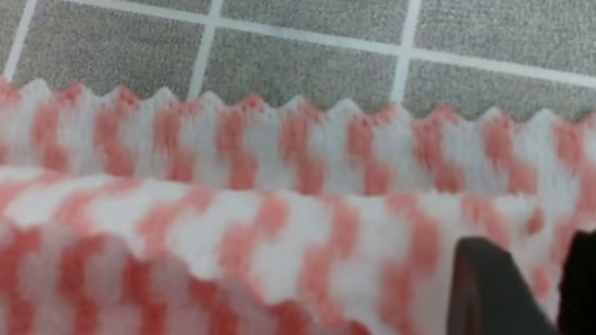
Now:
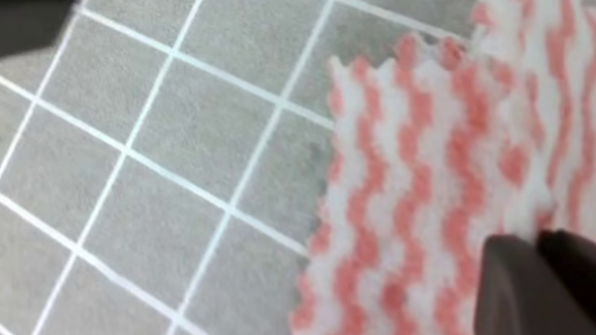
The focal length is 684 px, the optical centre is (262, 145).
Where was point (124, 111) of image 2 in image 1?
out of view
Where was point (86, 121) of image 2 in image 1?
out of view
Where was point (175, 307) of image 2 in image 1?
out of view
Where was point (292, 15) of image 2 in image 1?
out of view
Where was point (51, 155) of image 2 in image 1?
out of view
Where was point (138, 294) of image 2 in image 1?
out of view
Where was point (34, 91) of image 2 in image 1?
out of view
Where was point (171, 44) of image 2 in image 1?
out of view
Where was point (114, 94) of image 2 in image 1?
out of view
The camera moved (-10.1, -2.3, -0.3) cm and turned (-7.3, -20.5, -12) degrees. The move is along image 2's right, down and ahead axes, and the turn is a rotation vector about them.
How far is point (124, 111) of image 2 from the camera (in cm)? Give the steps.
In image 1: out of view, so can't triangulate
Estimated depth ≈ 25.3 cm
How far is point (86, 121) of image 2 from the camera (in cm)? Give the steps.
In image 1: out of view, so can't triangulate
Estimated depth ≈ 25.9 cm
